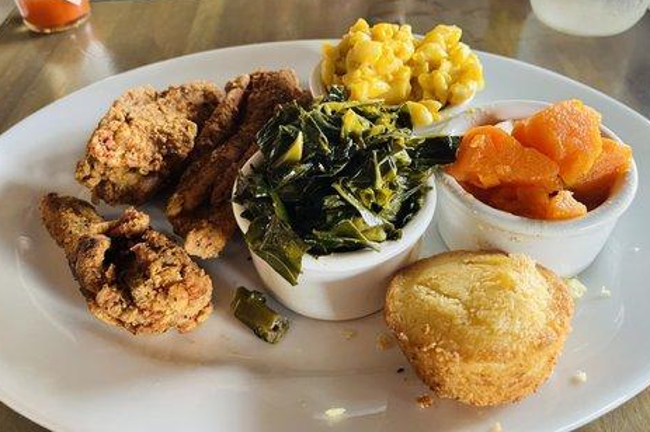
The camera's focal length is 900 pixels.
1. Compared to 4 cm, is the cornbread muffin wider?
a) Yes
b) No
a
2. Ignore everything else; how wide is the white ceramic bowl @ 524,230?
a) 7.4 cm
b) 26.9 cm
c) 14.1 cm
a
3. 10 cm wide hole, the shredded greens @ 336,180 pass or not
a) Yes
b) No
a
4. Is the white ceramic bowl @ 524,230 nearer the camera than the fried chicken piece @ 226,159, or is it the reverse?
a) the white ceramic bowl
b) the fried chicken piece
a
